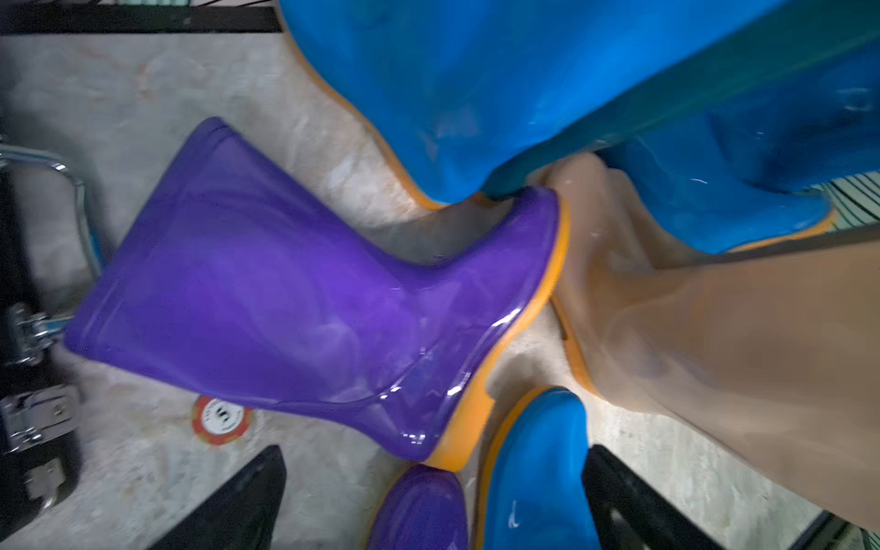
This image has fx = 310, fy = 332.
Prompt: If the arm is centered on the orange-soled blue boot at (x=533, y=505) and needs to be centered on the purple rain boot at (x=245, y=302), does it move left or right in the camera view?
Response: left

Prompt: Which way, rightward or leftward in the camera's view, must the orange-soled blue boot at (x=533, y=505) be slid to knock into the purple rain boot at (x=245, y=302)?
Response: leftward

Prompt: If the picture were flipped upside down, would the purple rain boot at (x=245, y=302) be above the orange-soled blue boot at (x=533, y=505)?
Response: no

